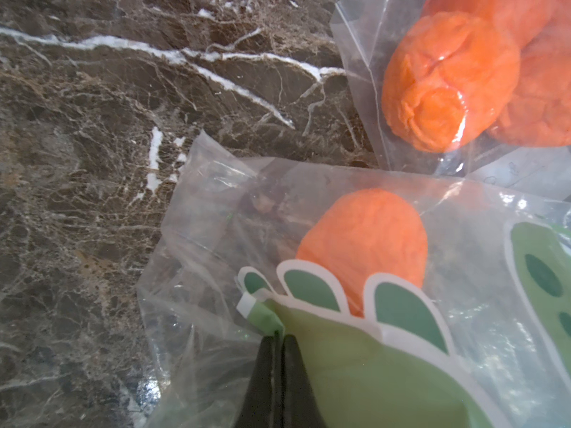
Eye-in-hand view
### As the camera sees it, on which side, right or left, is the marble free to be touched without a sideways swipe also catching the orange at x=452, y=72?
left

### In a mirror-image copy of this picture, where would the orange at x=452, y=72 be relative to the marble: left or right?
left

